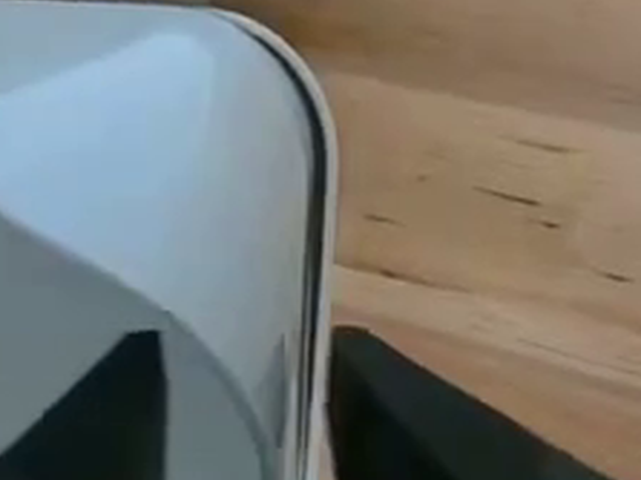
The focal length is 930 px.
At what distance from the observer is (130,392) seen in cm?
8.5

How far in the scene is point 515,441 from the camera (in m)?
0.081

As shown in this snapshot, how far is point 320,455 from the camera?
0.250m

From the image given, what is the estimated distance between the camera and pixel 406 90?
0.229 metres

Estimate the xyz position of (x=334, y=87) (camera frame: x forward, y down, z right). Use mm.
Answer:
(230, -37, 3)

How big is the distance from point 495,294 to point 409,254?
0.074 feet

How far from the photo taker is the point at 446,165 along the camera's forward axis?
231 millimetres

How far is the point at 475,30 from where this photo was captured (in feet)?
0.736

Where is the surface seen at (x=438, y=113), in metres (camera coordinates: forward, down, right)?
(0.229, -0.030, 0.027)

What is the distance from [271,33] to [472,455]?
0.167 m

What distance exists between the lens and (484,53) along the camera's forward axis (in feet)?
0.739

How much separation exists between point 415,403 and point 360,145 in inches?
5.92

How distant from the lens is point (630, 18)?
0.221 m

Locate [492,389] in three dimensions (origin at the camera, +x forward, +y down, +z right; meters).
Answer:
(0.242, 0.037, 0.041)

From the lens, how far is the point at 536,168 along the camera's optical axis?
229 millimetres

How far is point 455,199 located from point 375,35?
44 millimetres
